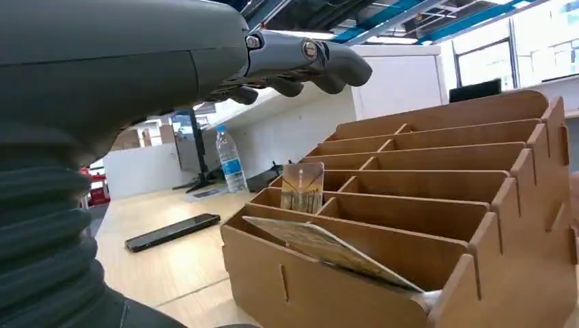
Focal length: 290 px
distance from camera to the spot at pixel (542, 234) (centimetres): 15
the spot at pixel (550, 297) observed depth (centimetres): 16
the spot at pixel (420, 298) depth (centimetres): 11
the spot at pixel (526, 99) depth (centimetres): 18
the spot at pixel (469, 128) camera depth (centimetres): 19
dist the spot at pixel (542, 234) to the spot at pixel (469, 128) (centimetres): 7
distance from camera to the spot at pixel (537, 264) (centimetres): 15
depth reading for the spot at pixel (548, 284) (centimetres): 16
